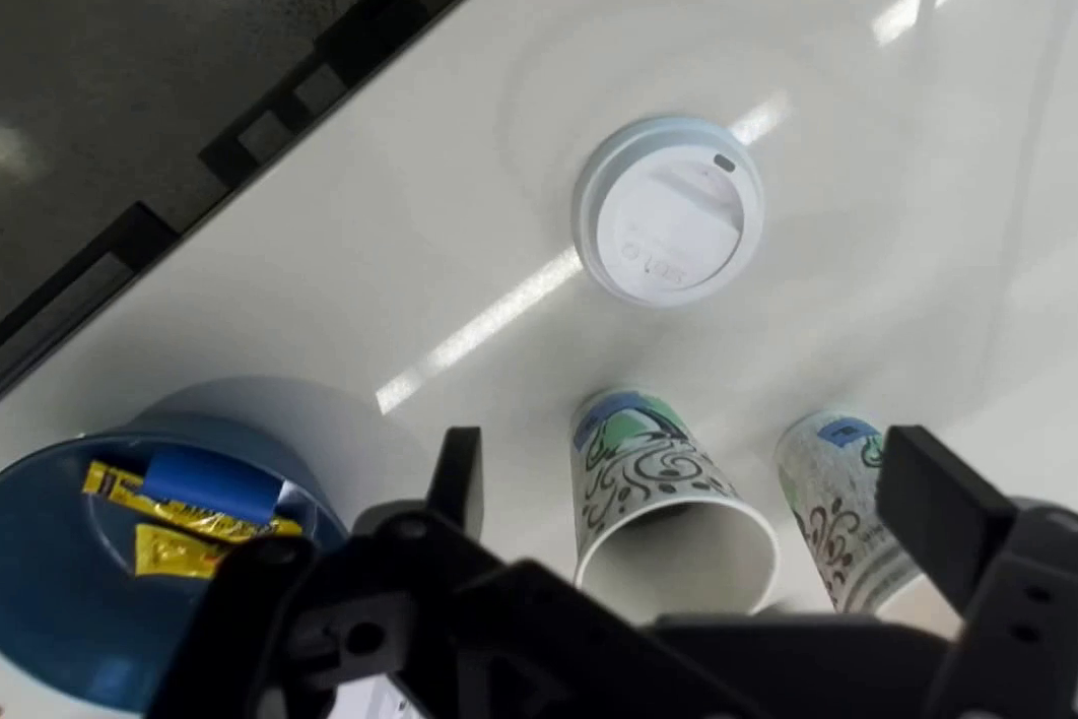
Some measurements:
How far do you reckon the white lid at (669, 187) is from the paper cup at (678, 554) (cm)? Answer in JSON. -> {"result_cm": 17.5}
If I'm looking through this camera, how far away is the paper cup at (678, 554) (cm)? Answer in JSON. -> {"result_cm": 36.2}
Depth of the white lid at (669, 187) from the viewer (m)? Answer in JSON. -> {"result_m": 0.331}
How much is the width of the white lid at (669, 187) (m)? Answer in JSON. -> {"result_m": 0.086}
